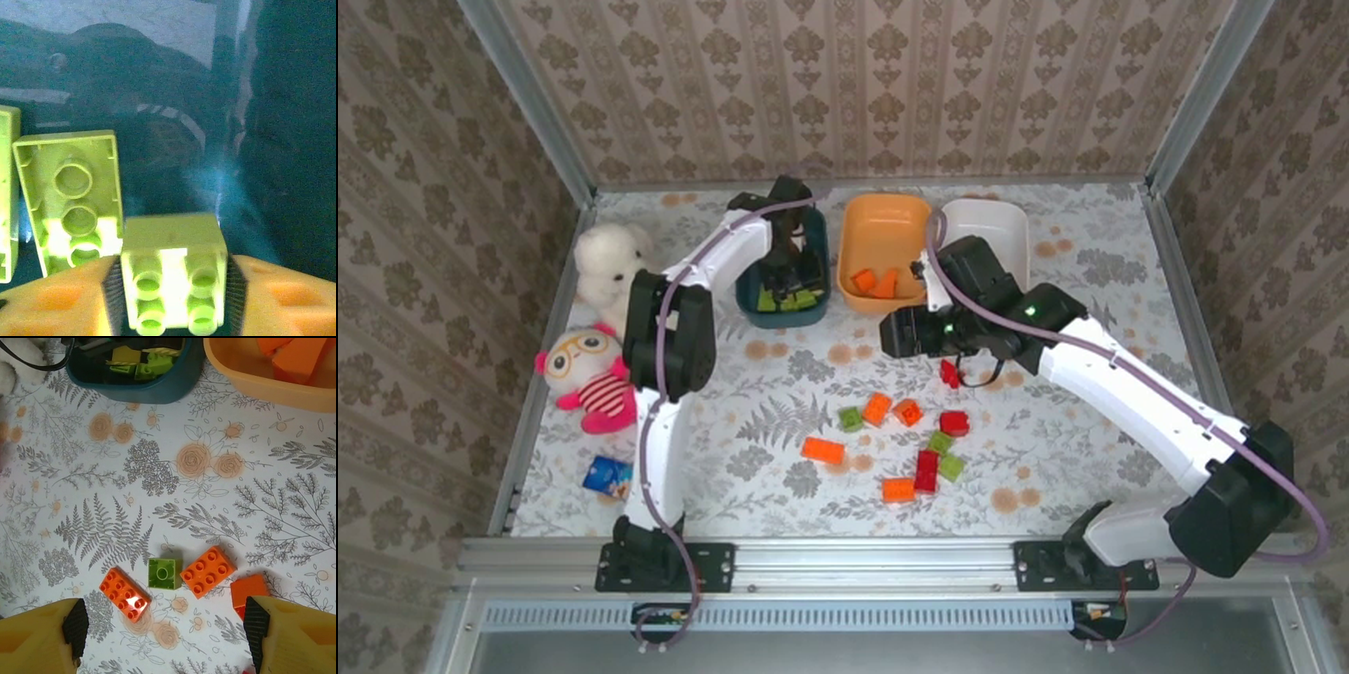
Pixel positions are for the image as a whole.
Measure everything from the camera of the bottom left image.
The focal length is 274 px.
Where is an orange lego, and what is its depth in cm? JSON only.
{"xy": [209, 571], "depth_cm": 27.1}
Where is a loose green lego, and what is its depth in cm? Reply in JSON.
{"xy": [166, 572], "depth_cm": 29.5}
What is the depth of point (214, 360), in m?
0.243
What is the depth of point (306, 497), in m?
0.258
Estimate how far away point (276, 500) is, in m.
0.270
